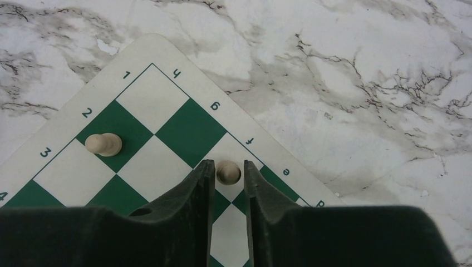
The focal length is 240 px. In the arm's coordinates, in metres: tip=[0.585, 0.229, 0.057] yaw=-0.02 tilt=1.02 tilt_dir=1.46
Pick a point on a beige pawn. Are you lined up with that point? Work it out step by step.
Beige pawn: at (102, 144)
Spot straight below the gripper: (225, 166)
Error right in the image ≈ -0.076 m
Error up in the image ≈ 0.013 m
Image right, in the arm's axes = (cos(yaw), sin(yaw)) = (cos(-0.02), sin(-0.02)) = (1.000, -0.020)
Image up, in the arm's axes = (-sin(yaw), cos(yaw)) = (0.020, 1.000)
Move = error right × image right + error up × image up = -0.076 × (1.000, -0.020) + 0.013 × (0.020, 1.000) = (-0.076, 0.015) m
Goal = tip + move = (0.585, 0.229) + (-0.076, 0.015) = (0.509, 0.244) m
Length of the move = √((-0.076)² + 0.015²) = 0.077 m
Lined up (within 0.02 m)? 0.077 ≥ 0.02, so no
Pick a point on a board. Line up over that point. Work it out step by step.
Board: at (151, 100)
Spot straight below the gripper: (225, 166)
Error right in the image ≈ -0.053 m
Error up in the image ≈ 0.047 m
Image right, in the arm's axes = (cos(yaw), sin(yaw)) = (cos(-0.02), sin(-0.02)) = (1.000, -0.020)
Image up, in the arm's axes = (-sin(yaw), cos(yaw)) = (0.020, 1.000)
Move = error right × image right + error up × image up = -0.053 × (1.000, -0.020) + 0.047 × (0.020, 1.000) = (-0.052, 0.048) m
Goal = tip + move = (0.585, 0.229) + (-0.052, 0.048) = (0.533, 0.277) m
Length of the move = √((-0.052)² + 0.048²) = 0.071 m
Lined up already (within 0.02 m)? 0.071 ≥ 0.02, so no
